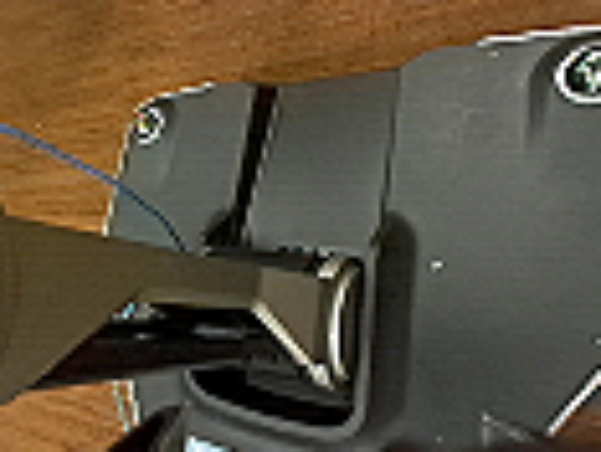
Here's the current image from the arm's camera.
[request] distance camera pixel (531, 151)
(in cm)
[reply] 45cm
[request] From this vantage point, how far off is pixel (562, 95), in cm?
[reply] 44cm
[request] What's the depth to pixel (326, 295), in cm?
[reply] 39cm
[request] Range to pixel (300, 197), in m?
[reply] 0.58m
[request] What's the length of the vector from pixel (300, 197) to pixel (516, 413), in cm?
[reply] 32cm
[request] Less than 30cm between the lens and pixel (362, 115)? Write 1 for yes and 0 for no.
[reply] 0
